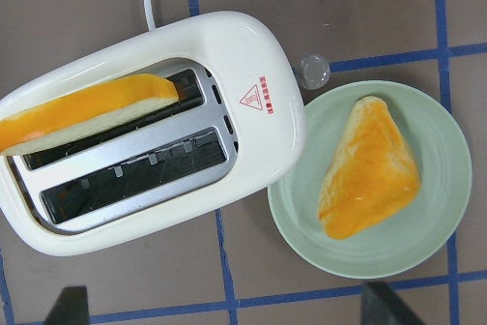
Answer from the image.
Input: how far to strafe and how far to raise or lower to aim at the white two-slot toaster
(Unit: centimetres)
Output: right by 3.8 centimeters, up by 3.5 centimeters
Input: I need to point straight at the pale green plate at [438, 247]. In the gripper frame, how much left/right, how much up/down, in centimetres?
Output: right by 23.7 centimeters, down by 9.0 centimeters
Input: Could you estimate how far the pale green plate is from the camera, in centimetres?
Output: 44.8 centimeters
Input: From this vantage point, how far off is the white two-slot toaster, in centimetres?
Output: 29.8 centimeters
